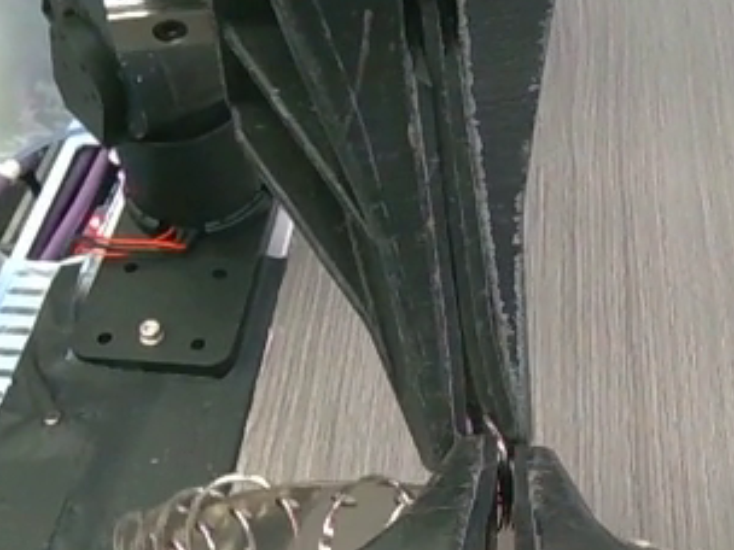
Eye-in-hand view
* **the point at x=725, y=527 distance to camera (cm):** 35
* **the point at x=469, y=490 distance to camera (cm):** 12
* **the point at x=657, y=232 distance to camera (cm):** 45
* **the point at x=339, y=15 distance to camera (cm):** 12
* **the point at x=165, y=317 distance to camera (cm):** 43
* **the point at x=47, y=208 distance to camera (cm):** 49
